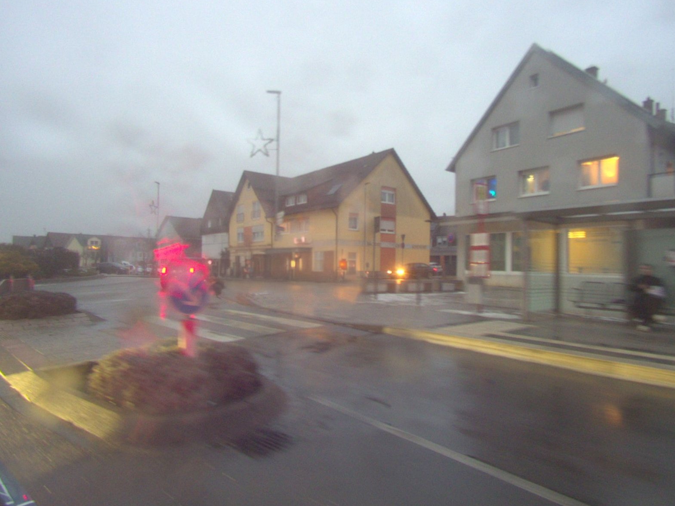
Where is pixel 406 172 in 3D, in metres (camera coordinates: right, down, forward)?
(6.85, -7.78, 42.55)

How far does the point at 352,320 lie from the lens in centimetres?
950

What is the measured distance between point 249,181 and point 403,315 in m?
42.9

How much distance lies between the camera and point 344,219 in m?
37.9

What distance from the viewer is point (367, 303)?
1237 centimetres

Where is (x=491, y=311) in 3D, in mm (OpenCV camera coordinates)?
(3656, 1336, 10242)

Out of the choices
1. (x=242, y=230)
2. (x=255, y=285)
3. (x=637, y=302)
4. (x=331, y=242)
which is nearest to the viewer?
(x=637, y=302)

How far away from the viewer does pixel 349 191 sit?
38.1m

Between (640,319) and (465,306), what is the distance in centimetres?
372

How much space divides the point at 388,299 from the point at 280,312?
3712mm

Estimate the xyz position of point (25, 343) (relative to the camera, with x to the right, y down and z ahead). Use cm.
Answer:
(-502, 142, 682)

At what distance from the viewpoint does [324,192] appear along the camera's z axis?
136 feet

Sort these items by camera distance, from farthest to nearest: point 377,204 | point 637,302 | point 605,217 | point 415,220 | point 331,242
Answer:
point 415,220
point 377,204
point 331,242
point 605,217
point 637,302

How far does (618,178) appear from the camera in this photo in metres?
19.5

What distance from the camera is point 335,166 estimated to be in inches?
1862

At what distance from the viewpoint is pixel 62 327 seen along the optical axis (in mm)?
8588

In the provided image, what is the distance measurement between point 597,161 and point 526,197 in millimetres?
3583

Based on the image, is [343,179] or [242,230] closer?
[343,179]

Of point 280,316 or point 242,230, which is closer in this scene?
point 280,316

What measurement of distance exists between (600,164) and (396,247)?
74.3 feet

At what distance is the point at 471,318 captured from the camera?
939cm

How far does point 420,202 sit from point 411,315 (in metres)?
35.6

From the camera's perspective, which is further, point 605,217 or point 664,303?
point 605,217
